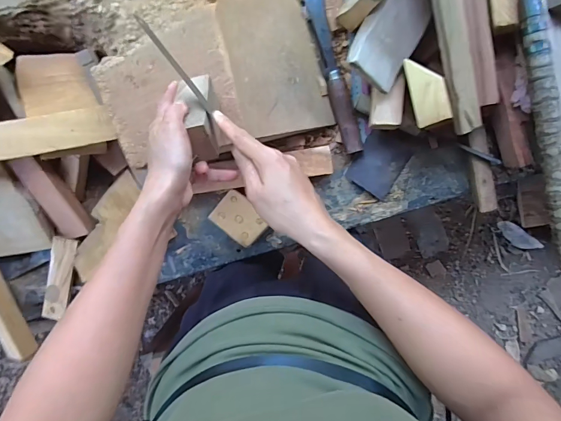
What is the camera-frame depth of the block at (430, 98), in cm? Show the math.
Edges: (408, 58), (425, 128)
True size across the line of sight ~ 10.3 cm
Apparent size = sqrt((425 - 408)**2 + (128 - 58)**2) = 72 px
Focal length ~ 380 px
Depth = focal length * true size / apparent size = 380 * 10.3 / 72 = 54.4 cm
